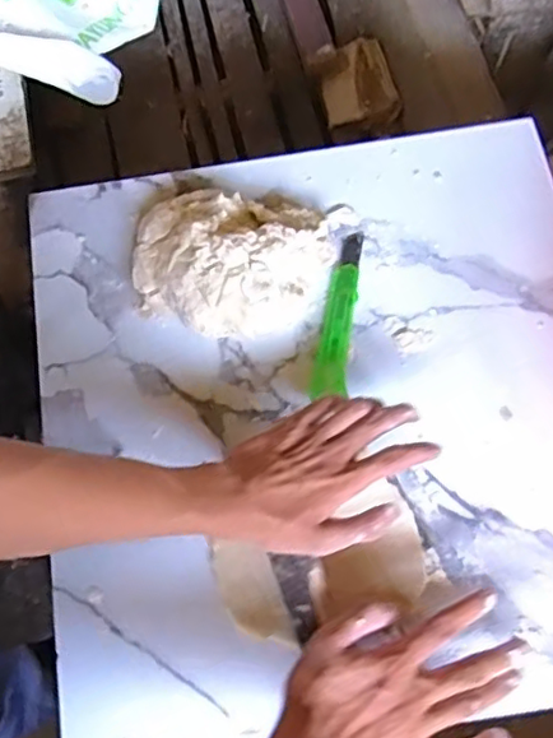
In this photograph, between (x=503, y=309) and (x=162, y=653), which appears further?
(x=503, y=309)

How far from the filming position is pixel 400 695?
52.0 centimetres

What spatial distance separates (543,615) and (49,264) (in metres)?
0.509

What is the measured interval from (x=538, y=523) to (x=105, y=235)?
0.449m

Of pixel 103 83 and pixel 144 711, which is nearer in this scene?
pixel 144 711

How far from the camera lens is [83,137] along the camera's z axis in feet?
3.760

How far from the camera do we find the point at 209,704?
0.576 m

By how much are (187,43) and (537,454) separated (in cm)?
90.9

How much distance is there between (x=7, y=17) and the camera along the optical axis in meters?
0.908

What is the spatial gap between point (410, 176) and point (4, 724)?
0.971 m

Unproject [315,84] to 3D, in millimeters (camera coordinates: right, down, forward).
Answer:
(61, -453, 1125)

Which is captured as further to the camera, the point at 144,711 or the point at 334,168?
the point at 334,168

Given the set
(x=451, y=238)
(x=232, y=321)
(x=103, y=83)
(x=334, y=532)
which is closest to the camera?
(x=334, y=532)

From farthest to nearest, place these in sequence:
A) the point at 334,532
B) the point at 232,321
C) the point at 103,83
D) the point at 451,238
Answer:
the point at 103,83 → the point at 451,238 → the point at 232,321 → the point at 334,532

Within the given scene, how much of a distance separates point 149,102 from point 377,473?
834 millimetres

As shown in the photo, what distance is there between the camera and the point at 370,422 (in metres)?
0.551

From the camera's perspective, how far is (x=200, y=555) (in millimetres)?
598

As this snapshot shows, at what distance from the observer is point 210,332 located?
2.072 feet

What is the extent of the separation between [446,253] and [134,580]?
0.394 metres

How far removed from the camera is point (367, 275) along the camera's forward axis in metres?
0.661

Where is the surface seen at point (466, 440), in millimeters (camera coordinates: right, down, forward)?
(158, 58, 629)

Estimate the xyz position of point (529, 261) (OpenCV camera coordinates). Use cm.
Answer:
(22.9, -10.0, 67.3)

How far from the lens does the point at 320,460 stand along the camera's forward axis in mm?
548
